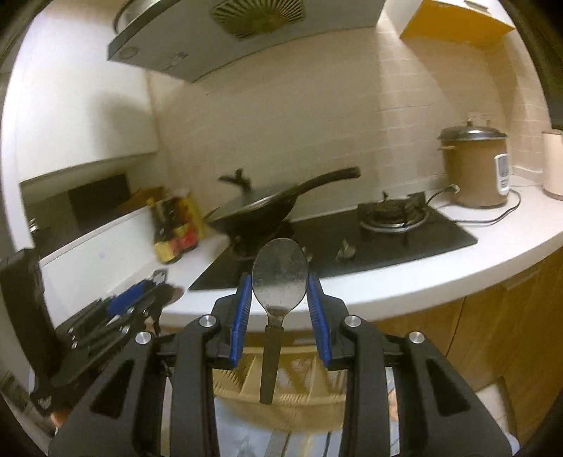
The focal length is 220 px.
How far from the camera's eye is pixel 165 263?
79.6 cm

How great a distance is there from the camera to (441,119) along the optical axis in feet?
2.080

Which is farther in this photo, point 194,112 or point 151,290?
point 194,112

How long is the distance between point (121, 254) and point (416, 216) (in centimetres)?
98.6

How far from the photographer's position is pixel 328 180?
49.3 centimetres

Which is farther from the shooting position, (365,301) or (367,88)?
(367,88)

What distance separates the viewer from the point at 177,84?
2.640ft

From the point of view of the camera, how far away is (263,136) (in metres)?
0.836

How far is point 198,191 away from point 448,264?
100.5 centimetres

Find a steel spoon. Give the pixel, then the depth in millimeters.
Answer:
[280,276], 121 millimeters

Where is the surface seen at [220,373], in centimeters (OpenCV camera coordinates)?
(-8.2, 20.1, 24.3)

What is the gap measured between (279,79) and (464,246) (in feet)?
2.793

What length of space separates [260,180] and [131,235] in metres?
0.588

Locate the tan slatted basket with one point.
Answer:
(282,394)

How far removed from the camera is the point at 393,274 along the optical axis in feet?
1.179

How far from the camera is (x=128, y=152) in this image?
0.732 metres

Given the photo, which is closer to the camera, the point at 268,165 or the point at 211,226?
the point at 211,226

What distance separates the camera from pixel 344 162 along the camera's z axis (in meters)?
0.808

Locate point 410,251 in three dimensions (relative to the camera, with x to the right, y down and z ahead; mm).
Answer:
(277, 48, 403)
